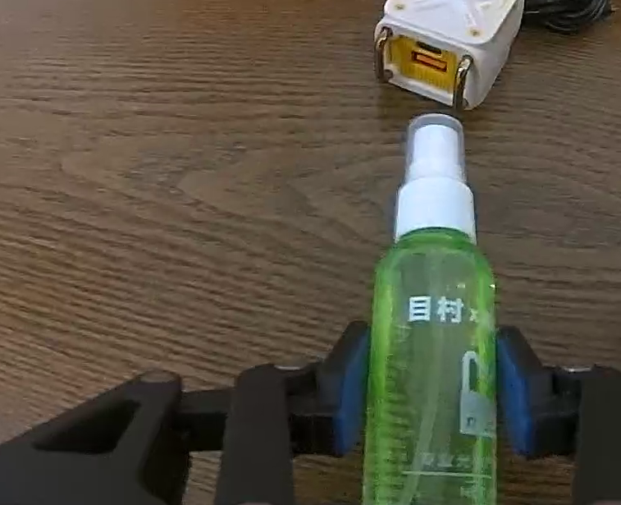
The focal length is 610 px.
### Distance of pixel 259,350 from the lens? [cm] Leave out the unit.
18.0

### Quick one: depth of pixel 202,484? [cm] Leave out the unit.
16.2

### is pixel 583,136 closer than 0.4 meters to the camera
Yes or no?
Yes

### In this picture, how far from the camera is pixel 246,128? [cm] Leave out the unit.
21.7

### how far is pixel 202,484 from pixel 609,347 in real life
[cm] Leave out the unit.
12.3

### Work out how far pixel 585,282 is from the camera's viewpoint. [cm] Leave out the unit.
17.3

